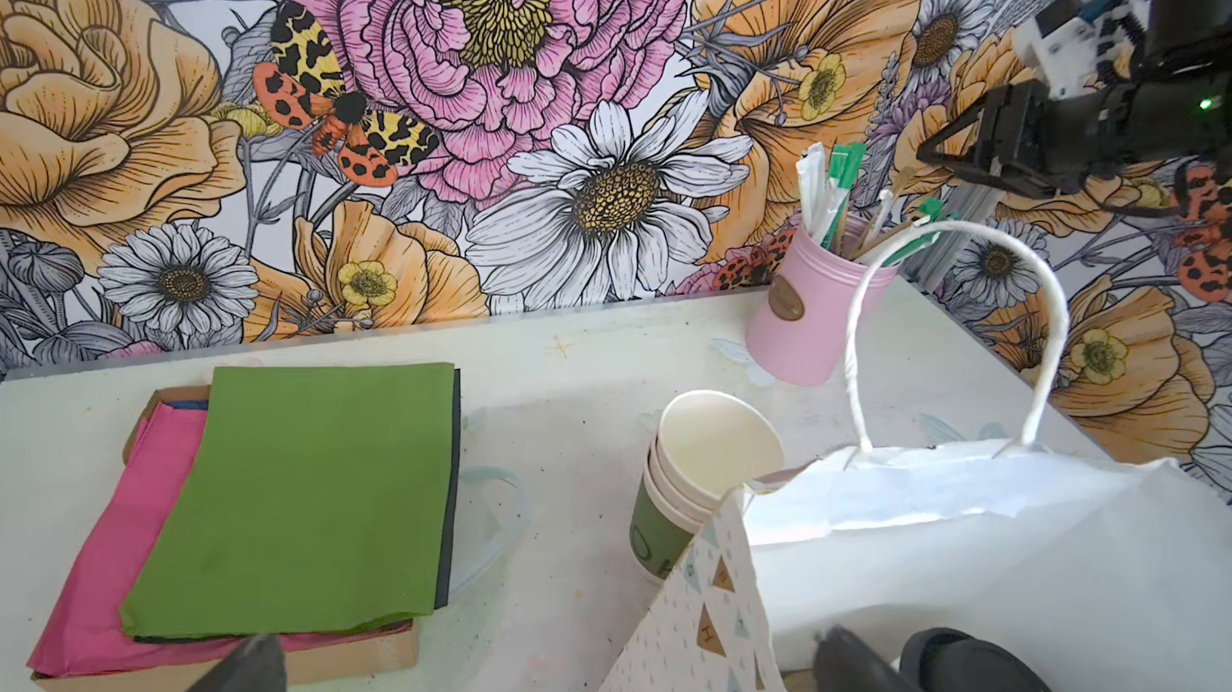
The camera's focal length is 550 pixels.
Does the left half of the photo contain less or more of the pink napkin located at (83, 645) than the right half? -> More
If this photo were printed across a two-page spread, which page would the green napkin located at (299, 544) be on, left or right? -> Left
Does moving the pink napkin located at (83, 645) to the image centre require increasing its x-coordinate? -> Yes
